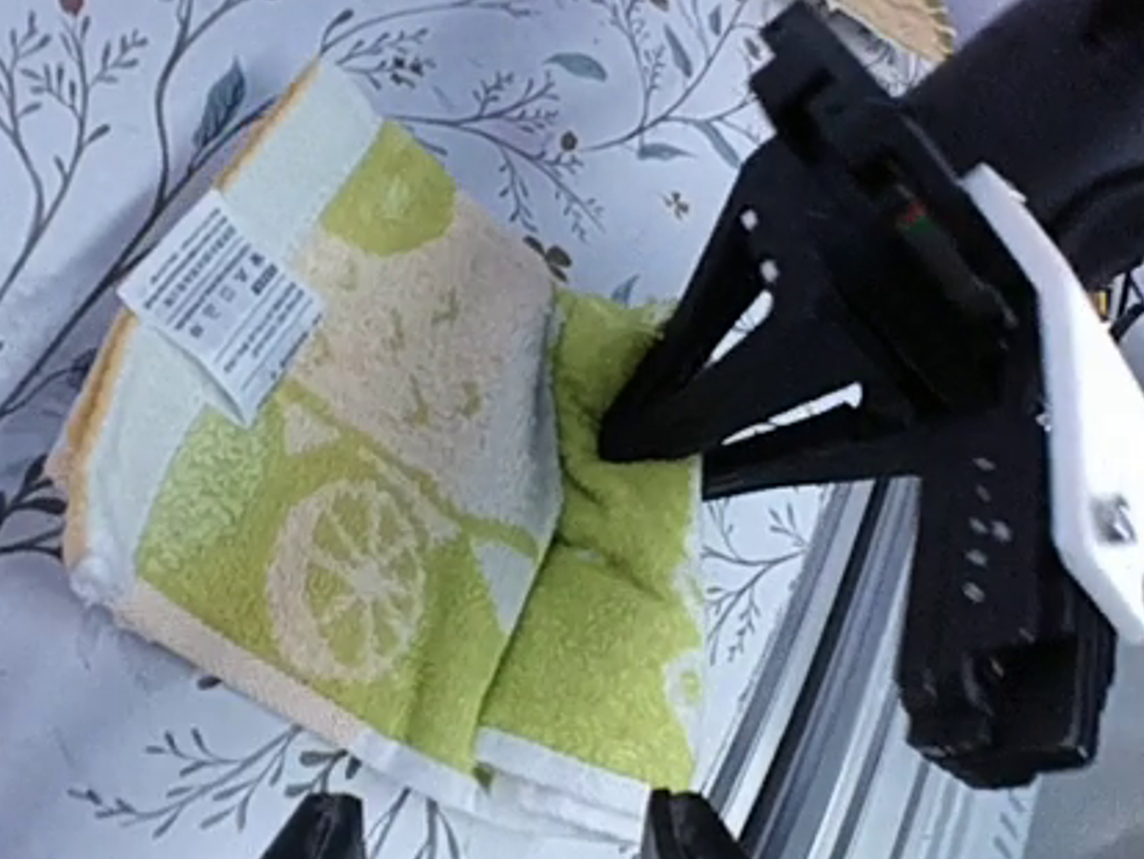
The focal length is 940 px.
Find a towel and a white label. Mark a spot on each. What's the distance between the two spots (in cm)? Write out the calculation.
Towel: pixel (391, 551), depth ≈ 18.0 cm
White label: pixel (208, 288), depth ≈ 16.8 cm
Gap across the image ≈ 6.0 cm
Depth gap = 18.0 - 16.8 = 1.2 cm
Distance = √(gap across the image² + depth gap²) = √(6.0² + 1.2²) = 6.1 cm
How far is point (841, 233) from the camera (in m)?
0.15
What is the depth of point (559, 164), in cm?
27.2
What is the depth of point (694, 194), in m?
0.31
